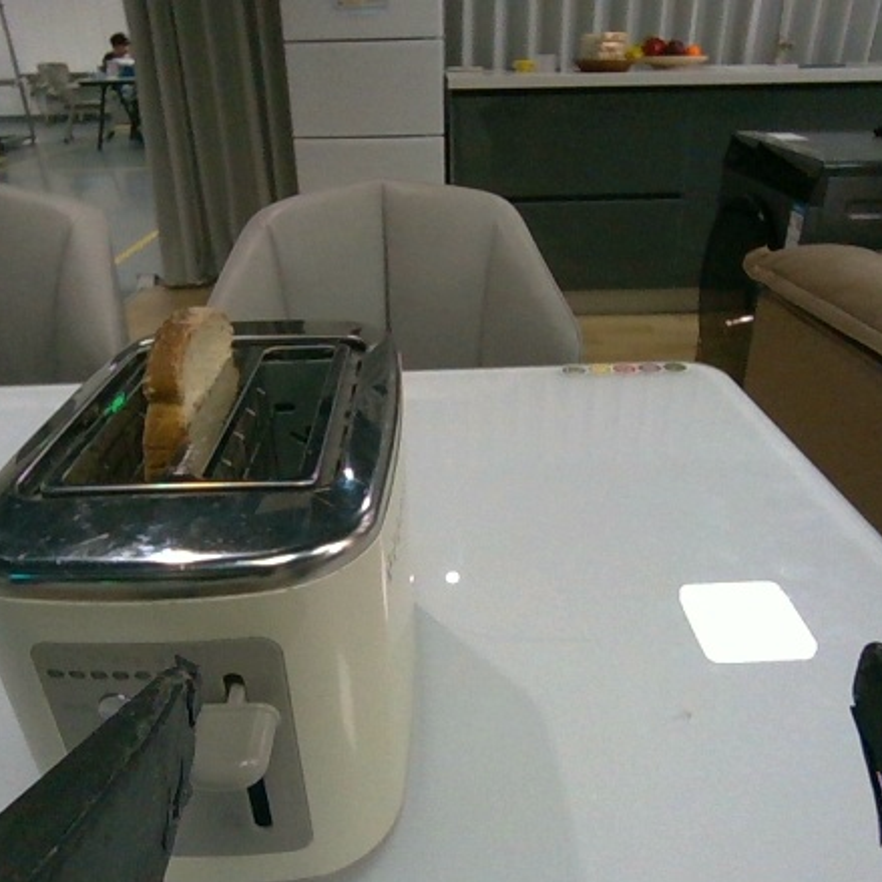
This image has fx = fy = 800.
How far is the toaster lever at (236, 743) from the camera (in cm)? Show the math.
Real size ≈ 3.5 cm
Edges: (231, 792), (243, 684)
Apparent size = √((243 - 231)² + (792 - 684)²) = 109 px
Distance from the camera = focal length · real size / apparent size = 800 · 3.5 / 109 = 25.7 cm
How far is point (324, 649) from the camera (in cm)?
26.7
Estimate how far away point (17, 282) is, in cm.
102.6
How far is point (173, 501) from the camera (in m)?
0.275
